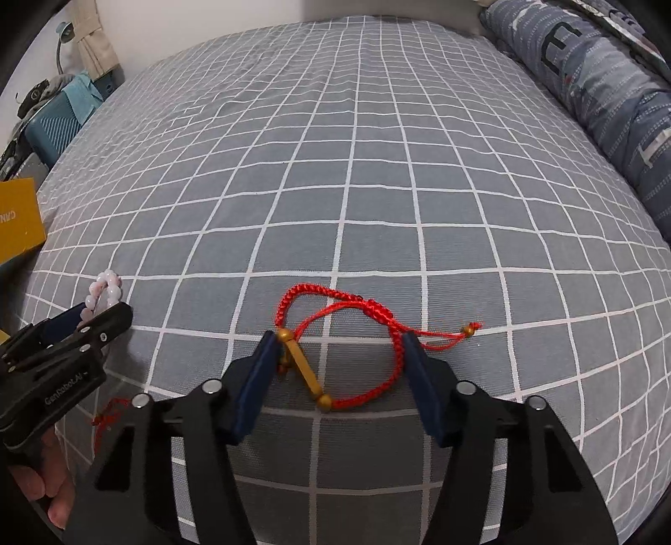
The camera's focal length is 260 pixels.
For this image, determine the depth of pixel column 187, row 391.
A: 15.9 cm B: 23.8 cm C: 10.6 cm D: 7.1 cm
C
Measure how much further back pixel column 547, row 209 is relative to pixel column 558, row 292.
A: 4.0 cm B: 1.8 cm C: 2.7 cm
A
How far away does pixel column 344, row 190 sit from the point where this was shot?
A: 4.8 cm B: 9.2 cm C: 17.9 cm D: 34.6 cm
C
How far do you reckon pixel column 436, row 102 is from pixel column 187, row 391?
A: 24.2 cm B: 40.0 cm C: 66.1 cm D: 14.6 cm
B
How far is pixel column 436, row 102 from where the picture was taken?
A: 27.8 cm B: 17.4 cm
A
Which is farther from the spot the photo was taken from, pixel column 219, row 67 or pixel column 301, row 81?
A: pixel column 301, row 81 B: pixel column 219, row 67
B
